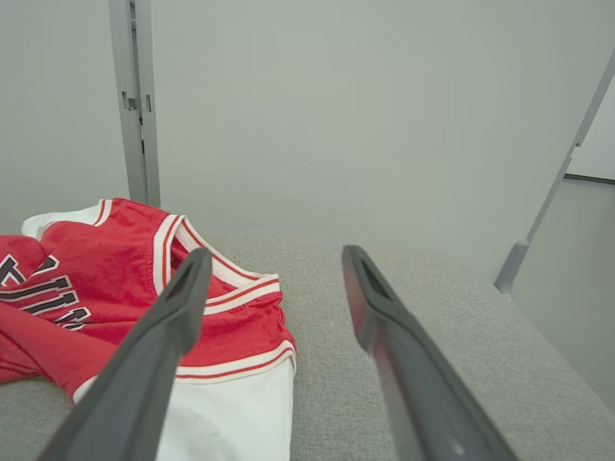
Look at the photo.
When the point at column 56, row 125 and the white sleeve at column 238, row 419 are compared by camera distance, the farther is the point at column 56, row 125.
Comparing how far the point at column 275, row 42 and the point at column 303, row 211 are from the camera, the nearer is the point at column 275, row 42.
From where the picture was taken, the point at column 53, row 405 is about 19.3cm away.
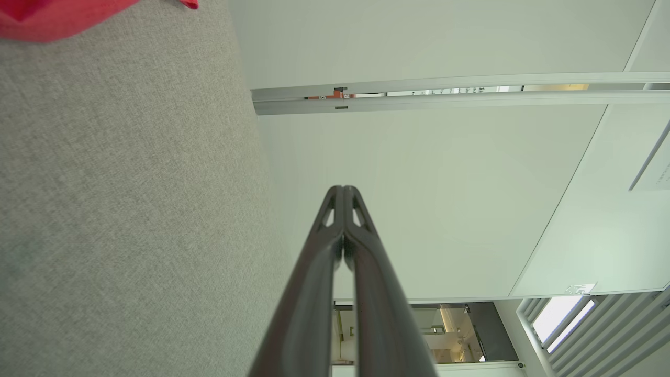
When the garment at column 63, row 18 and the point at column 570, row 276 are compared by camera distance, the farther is the point at column 570, row 276.
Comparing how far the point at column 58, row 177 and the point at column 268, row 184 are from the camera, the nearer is the point at column 58, row 177.
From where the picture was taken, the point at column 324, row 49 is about 63.5cm away.
